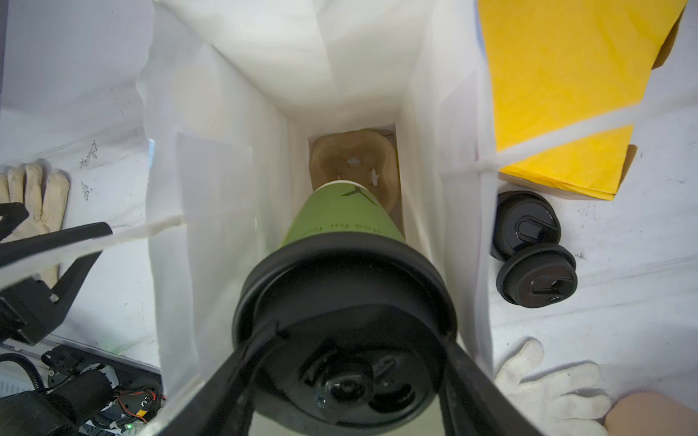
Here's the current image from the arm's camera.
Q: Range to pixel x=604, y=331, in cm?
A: 32.2 cm
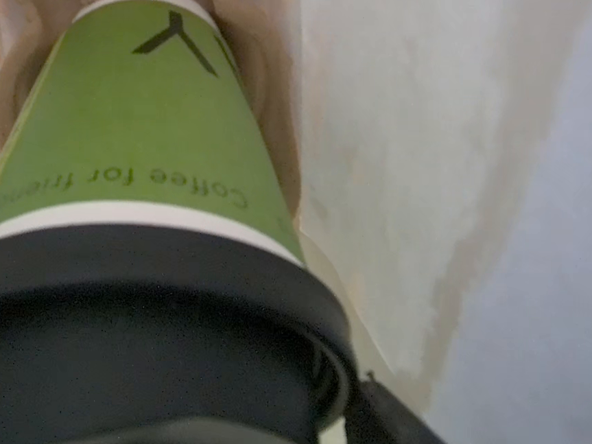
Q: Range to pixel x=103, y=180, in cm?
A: 7.2 cm
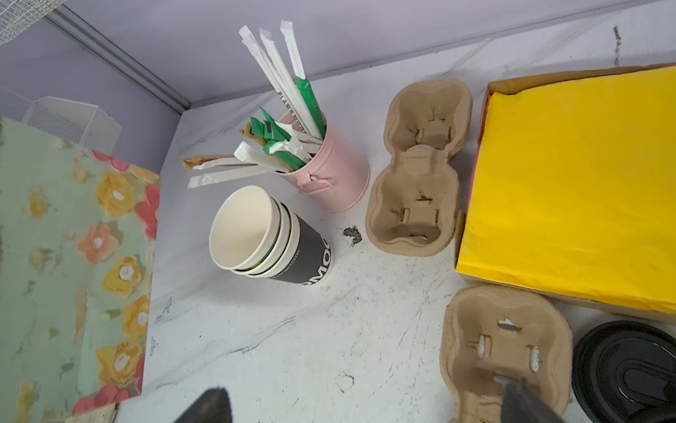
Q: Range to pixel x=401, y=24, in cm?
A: 51.3 cm
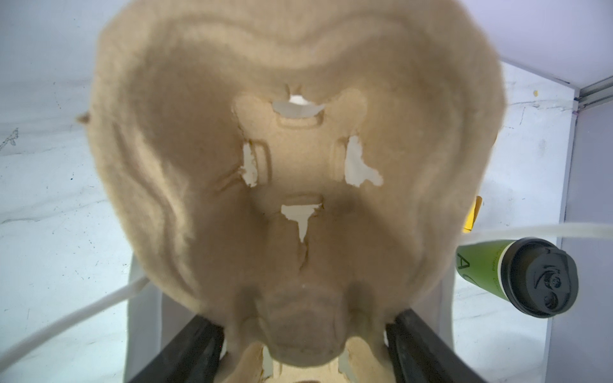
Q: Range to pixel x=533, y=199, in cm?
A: 40.0 cm
